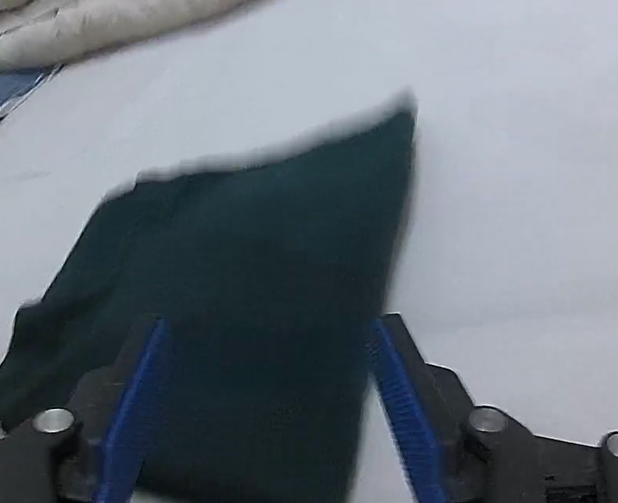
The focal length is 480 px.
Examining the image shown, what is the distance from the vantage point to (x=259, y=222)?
302 millimetres

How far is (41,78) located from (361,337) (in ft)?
3.554

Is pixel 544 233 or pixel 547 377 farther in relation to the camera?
pixel 544 233

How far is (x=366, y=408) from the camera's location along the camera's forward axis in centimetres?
22.3

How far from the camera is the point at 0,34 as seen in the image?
972mm

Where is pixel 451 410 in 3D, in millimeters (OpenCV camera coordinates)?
(26, 29, 82)

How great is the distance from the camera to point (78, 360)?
0.878ft

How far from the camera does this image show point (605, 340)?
20.6 centimetres

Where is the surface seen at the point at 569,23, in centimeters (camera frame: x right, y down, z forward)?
(29.7, -24.3, 43.7)

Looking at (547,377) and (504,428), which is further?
(547,377)

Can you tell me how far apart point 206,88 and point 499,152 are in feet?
1.300

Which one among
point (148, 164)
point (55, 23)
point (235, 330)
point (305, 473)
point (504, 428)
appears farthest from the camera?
point (55, 23)

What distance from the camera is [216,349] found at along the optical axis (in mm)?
248

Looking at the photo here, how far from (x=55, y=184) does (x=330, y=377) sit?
1.508ft

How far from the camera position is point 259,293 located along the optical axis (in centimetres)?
26.5

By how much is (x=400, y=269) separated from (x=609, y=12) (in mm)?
434

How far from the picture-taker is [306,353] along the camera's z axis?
0.236 meters

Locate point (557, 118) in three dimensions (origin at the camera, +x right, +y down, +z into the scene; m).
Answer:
(0.199, -0.100, 0.336)

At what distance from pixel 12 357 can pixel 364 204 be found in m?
0.261

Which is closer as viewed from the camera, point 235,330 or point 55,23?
point 235,330

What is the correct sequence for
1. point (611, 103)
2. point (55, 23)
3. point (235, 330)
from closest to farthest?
point (235, 330) → point (611, 103) → point (55, 23)

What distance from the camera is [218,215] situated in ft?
1.063

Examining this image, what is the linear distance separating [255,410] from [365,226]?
0.128 meters
